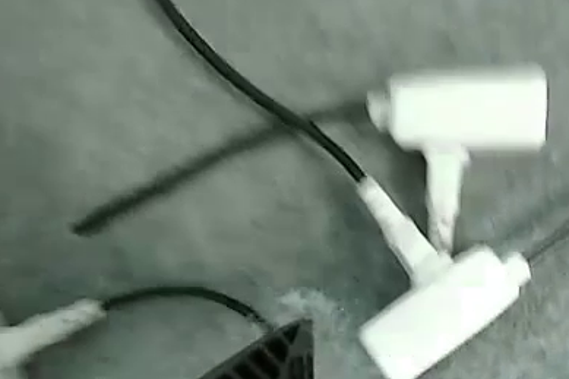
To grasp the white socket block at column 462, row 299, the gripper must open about 0.8 inches.
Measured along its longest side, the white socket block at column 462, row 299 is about 2.2 inches.
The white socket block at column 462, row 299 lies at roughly 7.6 inches from the camera.
